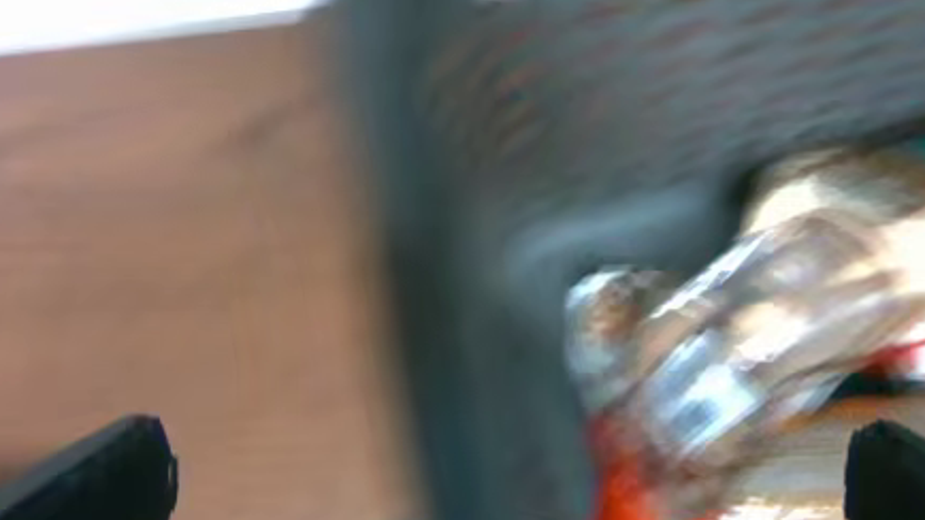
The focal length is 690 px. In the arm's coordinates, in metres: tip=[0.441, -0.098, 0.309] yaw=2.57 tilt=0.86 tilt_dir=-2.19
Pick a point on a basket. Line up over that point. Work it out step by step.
Basket: pixel (655, 7)
Spot straight below the gripper: (470, 493)
Offset right in the picture ~ 0.066 m
Offset up in the picture ~ 0.176 m
Picture right, in the arm's axes = (cos(yaw), sin(yaw)) = (cos(2.57), sin(2.57)) = (-0.841, 0.541)
Picture up, in the arm's axes = (-sin(yaw), cos(yaw)) = (-0.541, -0.841)
Move = offset right * picture right + offset up * picture up = 0.066 * (-0.841, 0.541) + 0.176 * (-0.541, -0.841) = (-0.151, -0.112) m
Goal = tip + move = (0.441, -0.098) + (-0.151, -0.112) = (0.290, -0.210) m
Length of the move = sqrt((-0.151)**2 + (-0.112)**2) = 0.188 m
Lined up already (within 0.02 m)? 0.188 >= 0.02, so no
